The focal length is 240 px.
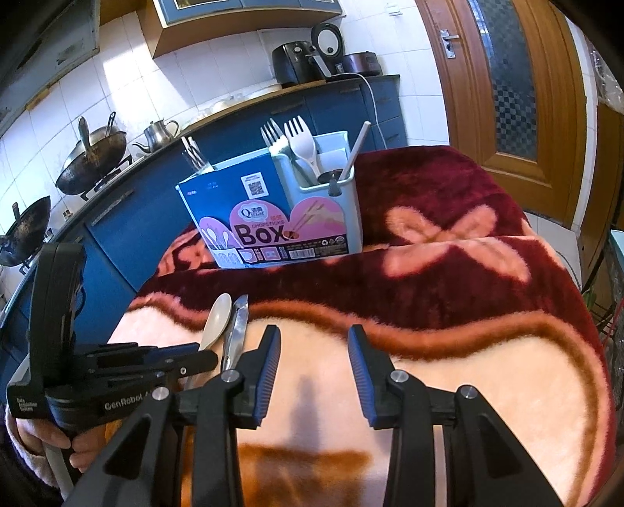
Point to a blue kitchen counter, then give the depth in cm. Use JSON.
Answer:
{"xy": [116, 218], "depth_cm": 47.3}

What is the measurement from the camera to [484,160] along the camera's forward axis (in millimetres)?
995

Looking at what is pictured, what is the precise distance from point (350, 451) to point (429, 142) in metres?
1.581

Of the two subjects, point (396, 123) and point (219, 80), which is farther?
point (396, 123)

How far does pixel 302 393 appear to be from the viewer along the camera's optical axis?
14.5 cm

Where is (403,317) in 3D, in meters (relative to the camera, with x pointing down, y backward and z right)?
(0.035, -0.165, 0.067)

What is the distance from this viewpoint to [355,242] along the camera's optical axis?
0.785ft

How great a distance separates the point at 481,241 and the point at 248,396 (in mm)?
228

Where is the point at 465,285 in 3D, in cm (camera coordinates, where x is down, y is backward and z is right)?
(1.2, -16.3, 12.3)

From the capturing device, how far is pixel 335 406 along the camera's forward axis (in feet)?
0.433

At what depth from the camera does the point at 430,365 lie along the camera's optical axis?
131 millimetres

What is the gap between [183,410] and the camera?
0.198 feet

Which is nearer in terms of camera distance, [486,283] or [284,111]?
[486,283]

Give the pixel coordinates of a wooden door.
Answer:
[507,97]

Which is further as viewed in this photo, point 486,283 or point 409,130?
point 409,130

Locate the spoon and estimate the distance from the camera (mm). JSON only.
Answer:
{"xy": [217, 323], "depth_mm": 206}

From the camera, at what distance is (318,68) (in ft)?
2.762

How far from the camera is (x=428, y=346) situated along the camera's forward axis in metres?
0.141

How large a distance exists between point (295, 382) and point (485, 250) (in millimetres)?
197

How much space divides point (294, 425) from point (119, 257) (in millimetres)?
669
